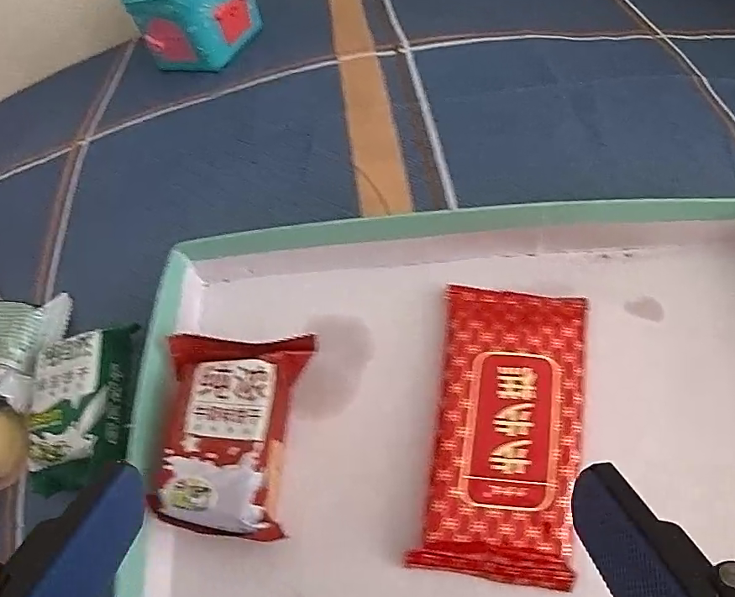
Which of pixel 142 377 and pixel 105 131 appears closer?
pixel 142 377

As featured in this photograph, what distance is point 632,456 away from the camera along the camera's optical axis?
6.93 inches

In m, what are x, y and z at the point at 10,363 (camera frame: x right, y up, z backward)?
(-0.181, -0.032, -0.215)

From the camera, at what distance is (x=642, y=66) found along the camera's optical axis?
291 millimetres

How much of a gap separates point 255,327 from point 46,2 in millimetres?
422

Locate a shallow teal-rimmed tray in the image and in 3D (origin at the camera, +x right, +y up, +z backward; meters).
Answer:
(512,213), at (0.062, 0.036, -0.212)

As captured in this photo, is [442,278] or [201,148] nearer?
[442,278]

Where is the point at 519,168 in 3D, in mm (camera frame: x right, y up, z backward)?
(80, 69, -259)

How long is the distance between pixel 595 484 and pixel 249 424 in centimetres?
12.7

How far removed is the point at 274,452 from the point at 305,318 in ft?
0.218

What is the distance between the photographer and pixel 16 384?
21.8 cm

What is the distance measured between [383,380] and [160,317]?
0.324 ft

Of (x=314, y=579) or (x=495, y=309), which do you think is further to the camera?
(x=495, y=309)

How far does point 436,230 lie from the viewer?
0.723 feet

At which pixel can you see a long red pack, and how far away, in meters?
[503, 434], 0.178 meters

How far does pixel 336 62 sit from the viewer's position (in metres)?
0.325

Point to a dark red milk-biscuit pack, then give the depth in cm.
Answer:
[230,434], 18.0 cm

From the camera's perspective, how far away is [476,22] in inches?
13.17

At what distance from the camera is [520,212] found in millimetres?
211

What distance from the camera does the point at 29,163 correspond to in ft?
1.118
